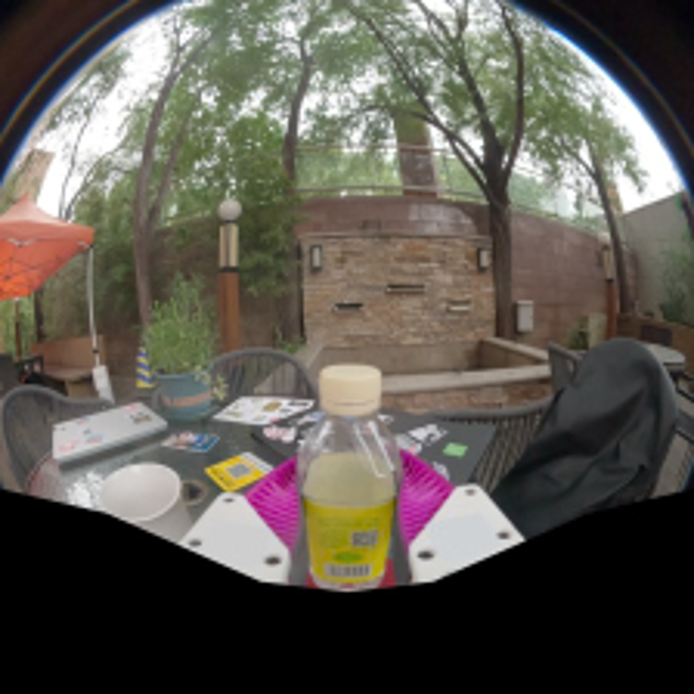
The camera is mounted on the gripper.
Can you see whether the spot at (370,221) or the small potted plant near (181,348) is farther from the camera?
spot at (370,221)
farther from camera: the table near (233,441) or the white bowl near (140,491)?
table
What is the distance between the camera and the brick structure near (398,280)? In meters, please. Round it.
3.2
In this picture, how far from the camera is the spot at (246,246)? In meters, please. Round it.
2.6
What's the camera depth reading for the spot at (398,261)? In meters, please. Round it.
3.2
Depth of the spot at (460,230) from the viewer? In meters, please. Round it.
3.2
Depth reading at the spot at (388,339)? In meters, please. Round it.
3.3
